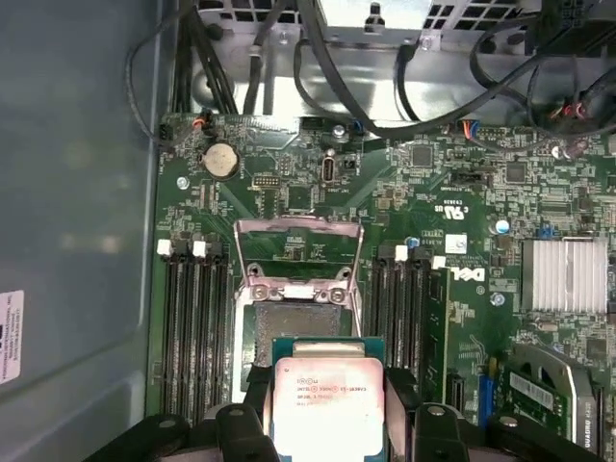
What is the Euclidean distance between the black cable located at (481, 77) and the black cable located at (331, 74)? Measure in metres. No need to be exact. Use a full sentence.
The distance of the black cable located at (481, 77) from the black cable located at (331, 74) is about 0.11 m.
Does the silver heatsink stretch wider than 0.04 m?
Yes.
